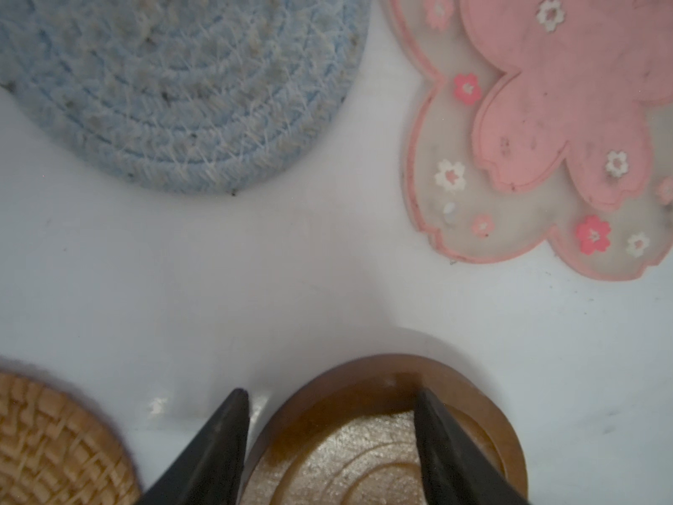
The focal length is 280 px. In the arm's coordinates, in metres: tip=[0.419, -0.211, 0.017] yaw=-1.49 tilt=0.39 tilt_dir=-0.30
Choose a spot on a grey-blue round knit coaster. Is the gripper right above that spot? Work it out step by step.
Grey-blue round knit coaster: pixel (191, 93)
Where the gripper would land: (329, 409)
Gap right in the image ≈ -0.040 m
Gap up in the image ≈ 0.093 m
Image right, in the arm's axes = (cos(yaw), sin(yaw)) = (cos(-1.49), sin(-1.49)) = (0.081, -0.997)
Image up, in the arm's axes = (-sin(yaw), cos(yaw)) = (0.997, 0.081)
Move = gap right * image right + gap up * image up = -0.040 * (0.081, -0.997) + 0.093 * (0.997, 0.081) = (0.089, 0.047) m
Target = tip + move = (0.419, -0.211) + (0.089, 0.047) = (0.508, -0.164) m
Length of the move = sqrt(0.089^2 + 0.047^2) = 0.101 m
Lined up (within 0.02 m)? 0.101 >= 0.02, so no
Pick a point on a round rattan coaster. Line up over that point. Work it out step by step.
Round rattan coaster: pixel (20, 447)
Where the gripper would land: (329, 409)
Gap right in the image ≈ -0.093 m
Gap up in the image ≈ -0.006 m
Image right, in the arm's axes = (cos(yaw), sin(yaw)) = (cos(-1.49), sin(-1.49)) = (0.081, -0.997)
Image up, in the arm's axes = (-sin(yaw), cos(yaw)) = (0.997, 0.081)
Move = gap right * image right + gap up * image up = -0.093 * (0.081, -0.997) + (-0.006) * (0.997, 0.081) = (-0.014, 0.092) m
Target = tip + move = (0.419, -0.211) + (-0.014, 0.092) = (0.405, -0.119) m
Length of the move = sqrt((-0.014)^2 + 0.092^2) = 0.093 m
Lined up before moving (within 0.02 m)? 0.093 >= 0.02, so no
